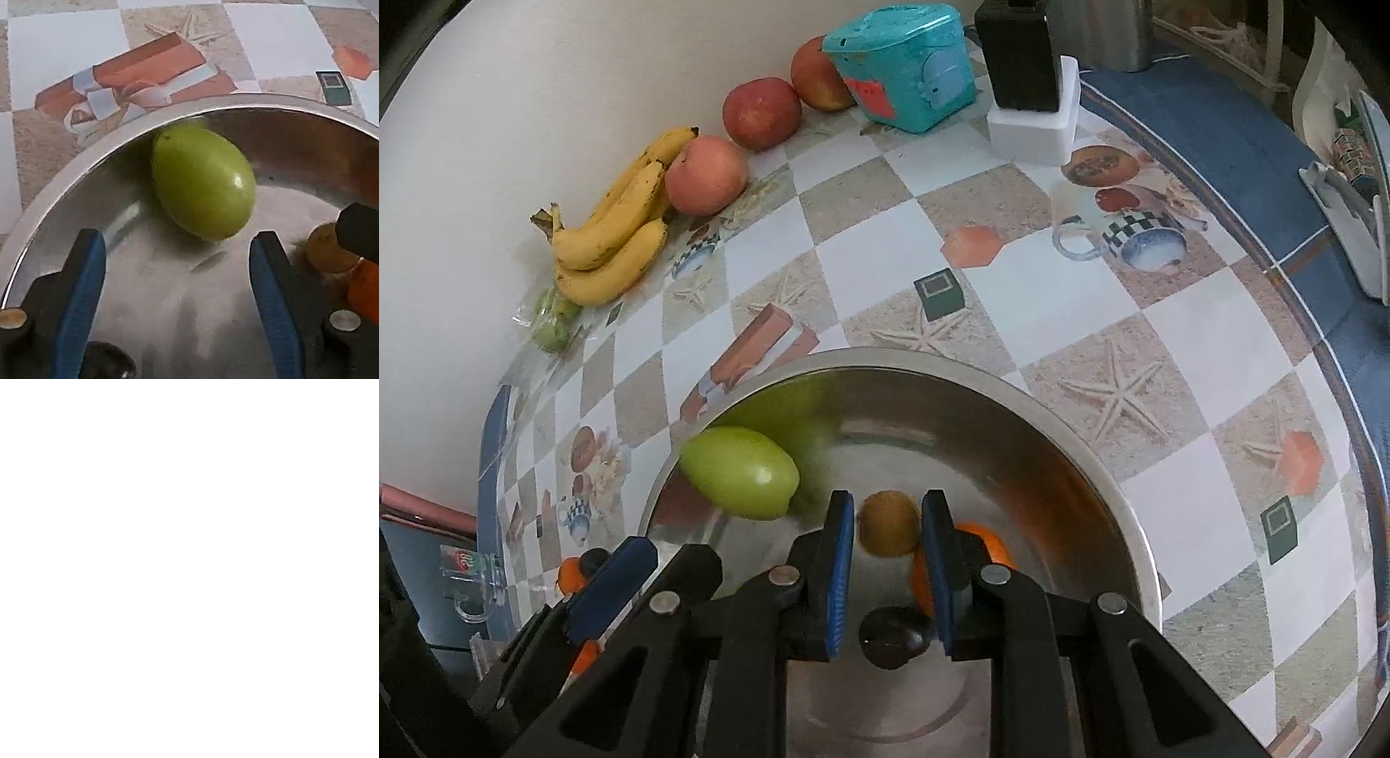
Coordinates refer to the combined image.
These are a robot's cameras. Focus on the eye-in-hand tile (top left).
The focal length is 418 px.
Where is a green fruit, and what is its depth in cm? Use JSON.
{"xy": [204, 182], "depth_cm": 15.4}
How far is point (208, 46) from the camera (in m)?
0.24
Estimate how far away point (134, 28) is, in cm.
23.7
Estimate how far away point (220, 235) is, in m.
0.16
